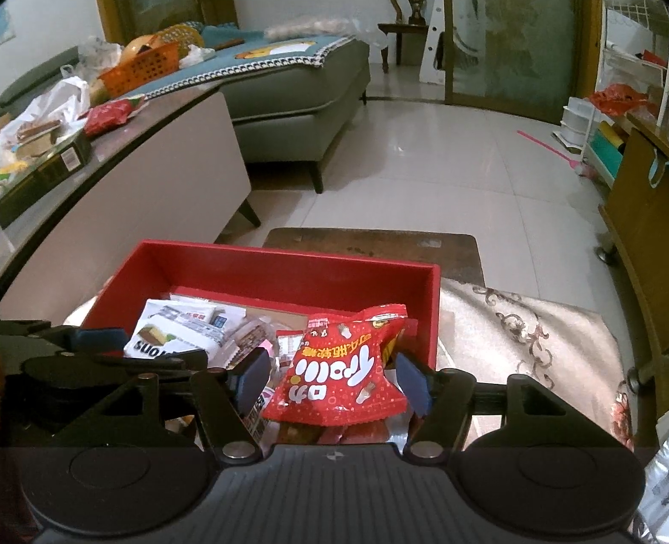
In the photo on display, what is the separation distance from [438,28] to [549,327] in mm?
2005

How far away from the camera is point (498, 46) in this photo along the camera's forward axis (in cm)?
113.7

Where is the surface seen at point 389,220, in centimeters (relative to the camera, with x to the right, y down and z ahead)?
(14.1, -13.2, 80.4)

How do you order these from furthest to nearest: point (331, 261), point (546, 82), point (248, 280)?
point (546, 82) → point (248, 280) → point (331, 261)

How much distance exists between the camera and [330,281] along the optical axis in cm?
25.5

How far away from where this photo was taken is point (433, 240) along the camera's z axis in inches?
14.99

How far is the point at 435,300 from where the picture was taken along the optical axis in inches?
7.83

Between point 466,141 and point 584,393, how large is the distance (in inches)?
44.68

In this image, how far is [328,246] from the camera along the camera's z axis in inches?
15.46

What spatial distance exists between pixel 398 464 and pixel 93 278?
46.5cm

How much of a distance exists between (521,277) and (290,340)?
1.958 feet

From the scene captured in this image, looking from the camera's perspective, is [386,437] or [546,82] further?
[546,82]

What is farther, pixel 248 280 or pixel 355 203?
pixel 355 203

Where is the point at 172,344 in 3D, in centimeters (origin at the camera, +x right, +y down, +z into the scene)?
(-12.0, 5.3, 20.9)

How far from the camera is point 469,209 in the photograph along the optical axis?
806mm

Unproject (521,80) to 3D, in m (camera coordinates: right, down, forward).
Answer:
(0.959, -0.995, 1.199)

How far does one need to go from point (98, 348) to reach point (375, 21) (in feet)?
9.74

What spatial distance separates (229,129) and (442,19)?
168.7cm

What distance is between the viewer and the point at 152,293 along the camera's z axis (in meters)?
0.29

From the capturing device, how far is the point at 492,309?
0.28 metres

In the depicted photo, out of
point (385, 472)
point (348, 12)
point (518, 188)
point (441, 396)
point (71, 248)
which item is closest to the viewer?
point (385, 472)

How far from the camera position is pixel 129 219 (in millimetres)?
409

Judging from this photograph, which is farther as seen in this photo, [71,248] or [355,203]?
[355,203]
